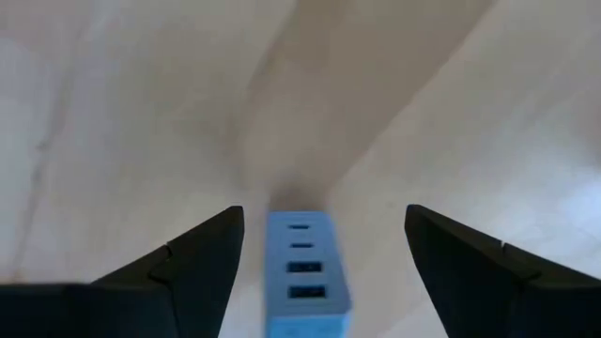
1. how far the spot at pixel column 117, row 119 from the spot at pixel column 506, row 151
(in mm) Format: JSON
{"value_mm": 138}
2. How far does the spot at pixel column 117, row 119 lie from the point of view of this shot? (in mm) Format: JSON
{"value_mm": 96}
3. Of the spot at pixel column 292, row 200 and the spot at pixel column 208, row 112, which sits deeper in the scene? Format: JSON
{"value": "spot at pixel column 292, row 200"}
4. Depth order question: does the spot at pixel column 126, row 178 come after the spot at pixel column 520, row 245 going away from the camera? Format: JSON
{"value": false}
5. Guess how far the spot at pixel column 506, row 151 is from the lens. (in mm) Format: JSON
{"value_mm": 116}
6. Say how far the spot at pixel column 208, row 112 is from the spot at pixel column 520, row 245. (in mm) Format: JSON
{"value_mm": 156}
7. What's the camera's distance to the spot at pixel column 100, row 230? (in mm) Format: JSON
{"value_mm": 120}
